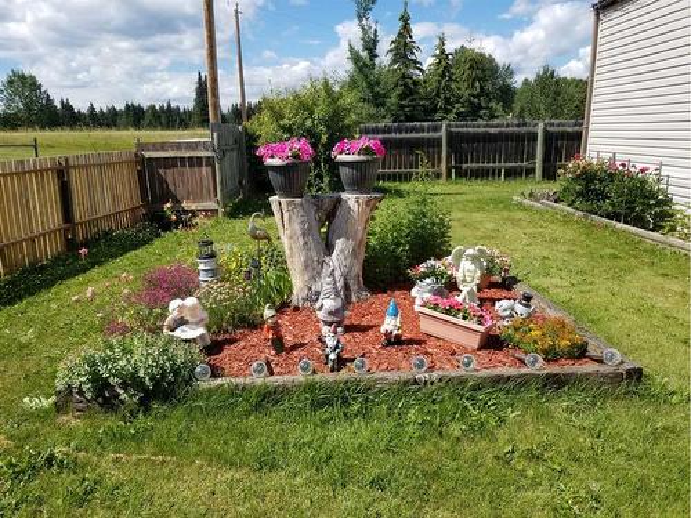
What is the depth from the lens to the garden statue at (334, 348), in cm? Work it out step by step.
Opposite edges: (332, 324), (334, 372)
True span across the view: about 35.1 cm
Span in pixels = sqrt((334 - 332)^2 + (372 - 324)^2) = 48 px
Focal length: about 510 px
Distance = focal length * true span / span in pixels = 510 * 35.1 / 48 = 372.9 cm
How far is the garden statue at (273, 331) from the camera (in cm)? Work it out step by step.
Opposite edges: (266, 304), (278, 353)
True span across the view: about 40.5 cm
Span in pixels = sqrt((278 - 266)^2 + (353 - 304)^2) = 50 px
Distance = focal length * true span / span in pixels = 510 * 40.5 / 50 = 413.1 cm
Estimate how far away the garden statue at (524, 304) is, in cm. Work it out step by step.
Opposite edges: (524, 291), (524, 317)
True span across the view: about 23.1 cm
Span in pixels = 317 - 291 = 26 px
Distance = focal length * true span / span in pixels = 510 * 23.1 / 26 = 453.1 cm
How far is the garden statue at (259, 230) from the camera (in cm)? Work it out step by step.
Opposite edges: (257, 212), (268, 242)
True span across the view: about 33.9 cm
Span in pixels = sqrt((268 - 257)^2 + (242 - 212)^2) = 32 px
Distance = focal length * true span / span in pixels = 510 * 33.9 / 32 = 540.3 cm
